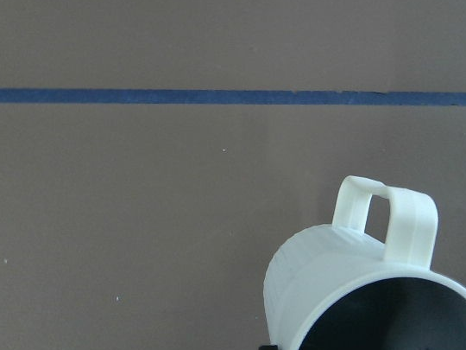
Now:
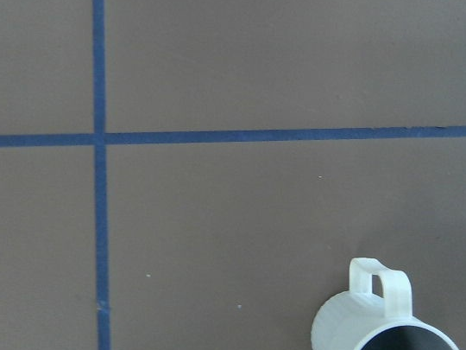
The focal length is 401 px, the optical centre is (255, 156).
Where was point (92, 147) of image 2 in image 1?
out of view
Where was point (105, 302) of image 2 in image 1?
out of view
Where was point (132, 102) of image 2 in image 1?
out of view
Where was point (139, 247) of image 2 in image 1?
out of view
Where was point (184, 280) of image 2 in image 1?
out of view
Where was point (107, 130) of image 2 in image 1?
out of view
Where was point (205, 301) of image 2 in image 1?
out of view
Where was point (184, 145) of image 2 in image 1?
out of view
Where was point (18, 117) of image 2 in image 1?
out of view
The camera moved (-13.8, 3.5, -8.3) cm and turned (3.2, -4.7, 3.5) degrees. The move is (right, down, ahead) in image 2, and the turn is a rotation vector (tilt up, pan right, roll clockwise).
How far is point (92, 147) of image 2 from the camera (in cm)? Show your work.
In image 1: out of view, so can't triangulate
Estimated depth ≈ 35.9 cm
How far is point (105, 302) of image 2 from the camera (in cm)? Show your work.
In image 1: out of view, so can't triangulate
Estimated depth ≈ 35.9 cm
